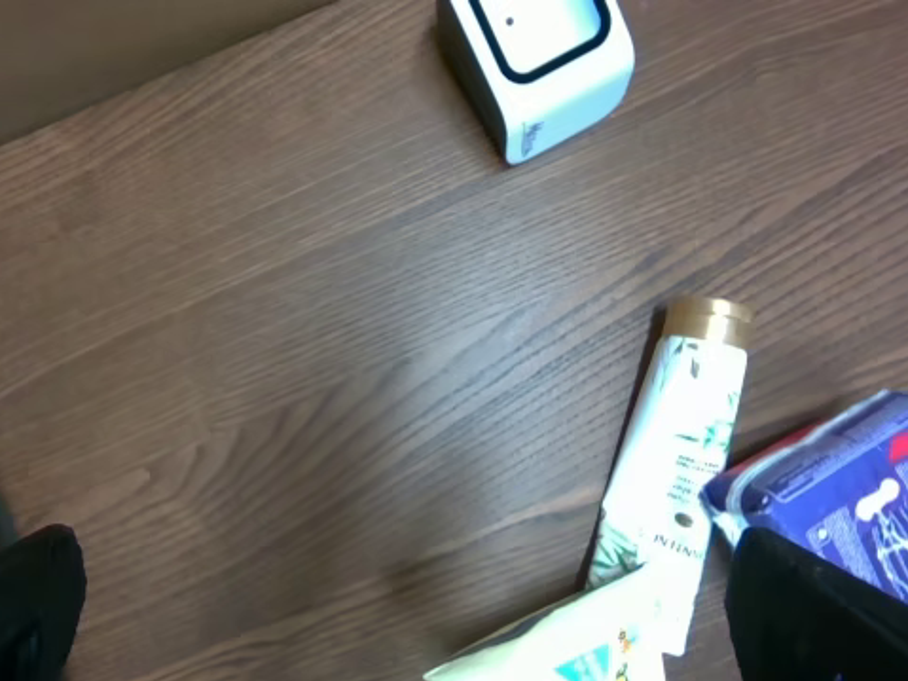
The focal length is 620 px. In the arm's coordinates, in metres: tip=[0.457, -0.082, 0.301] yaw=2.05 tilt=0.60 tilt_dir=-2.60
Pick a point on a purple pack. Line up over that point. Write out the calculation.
Purple pack: at (867, 492)
Going straight down, the gripper lands at: (411, 462)
Error right in the image ≈ 0.232 m
Error up in the image ≈ -0.008 m
Image right, in the arm's axes = (cos(yaw), sin(yaw)) = (cos(2.05), sin(2.05)) = (-0.461, 0.887)
Image up, in the arm's axes = (-sin(yaw), cos(yaw)) = (-0.887, -0.461)
Move = error right * image right + error up * image up = 0.232 * (-0.461, 0.887) + (-0.008) * (-0.887, -0.461) = (-0.100, 0.209) m
Target = tip + move = (0.457, -0.082) + (-0.100, 0.209) = (0.357, 0.127) m
Length of the move = sqrt((-0.100)^2 + 0.209^2) = 0.232 m
Lined up before the move (within 0.02 m)? 0.232 >= 0.02, so no
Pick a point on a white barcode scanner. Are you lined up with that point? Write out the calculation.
White barcode scanner: at (539, 63)
Going straight down, the gripper lands at: (411, 462)
Error right in the image ≈ 0.073 m
Error up in the image ≈ 0.232 m
Image right, in the arm's axes = (cos(yaw), sin(yaw)) = (cos(2.05), sin(2.05)) = (-0.461, 0.887)
Image up, in the arm's axes = (-sin(yaw), cos(yaw)) = (-0.887, -0.461)
Move = error right * image right + error up * image up = 0.073 * (-0.461, 0.887) + 0.232 * (-0.887, -0.461) = (-0.239, -0.042) m
Target = tip + move = (0.457, -0.082) + (-0.239, -0.042) = (0.218, -0.124) m
Length of the move = sqrt((-0.239)^2 + (-0.042)^2) = 0.243 m
Lined up (within 0.02 m)? 0.243 >= 0.02, so no
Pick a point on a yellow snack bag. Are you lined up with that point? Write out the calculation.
Yellow snack bag: at (592, 647)
Going straight down, the gripper lands at: (411, 462)
Error right in the image ≈ 0.097 m
Error up in the image ≈ -0.092 m
Image right, in the arm's axes = (cos(yaw), sin(yaw)) = (cos(2.05), sin(2.05)) = (-0.461, 0.887)
Image up, in the arm's axes = (-sin(yaw), cos(yaw)) = (-0.887, -0.461)
Move = error right * image right + error up * image up = 0.097 * (-0.461, 0.887) + (-0.092) * (-0.887, -0.461) = (0.037, 0.128) m
Target = tip + move = (0.457, -0.082) + (0.037, 0.128) = (0.494, 0.046) m
Length of the move = sqrt(0.037^2 + 0.128^2) = 0.133 m
Lined up (within 0.02 m)? 0.133 >= 0.02, so no
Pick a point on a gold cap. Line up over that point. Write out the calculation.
Gold cap: at (709, 321)
Going straight down, the gripper lands at: (411, 462)
Error right in the image ≈ 0.175 m
Error up in the image ≈ 0.085 m
Image right, in the arm's axes = (cos(yaw), sin(yaw)) = (cos(2.05), sin(2.05)) = (-0.461, 0.887)
Image up, in the arm's axes = (-sin(yaw), cos(yaw)) = (-0.887, -0.461)
Move = error right * image right + error up * image up = 0.175 * (-0.461, 0.887) + 0.085 * (-0.887, -0.461) = (-0.156, 0.116) m
Target = tip + move = (0.457, -0.082) + (-0.156, 0.116) = (0.301, 0.034) m
Length of the move = sqrt((-0.156)^2 + 0.116^2) = 0.194 m
Lined up before the move (within 0.02 m)? 0.194 >= 0.02, so no
